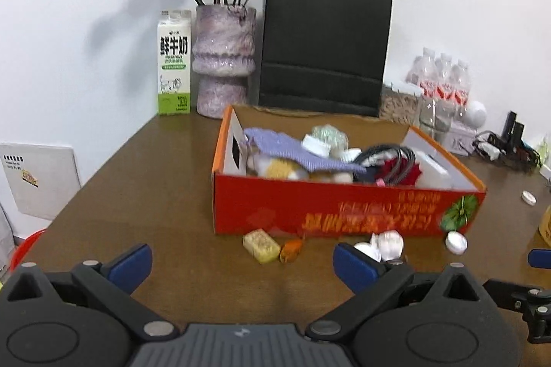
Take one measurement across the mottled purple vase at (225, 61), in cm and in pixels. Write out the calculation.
Real span ≈ 12.8 cm
Opposite edges: (192, 61), (254, 61)
Span in the image = 254 - 192 = 62 px
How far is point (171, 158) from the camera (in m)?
0.435
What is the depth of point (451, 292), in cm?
7.4
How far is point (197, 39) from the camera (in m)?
0.537
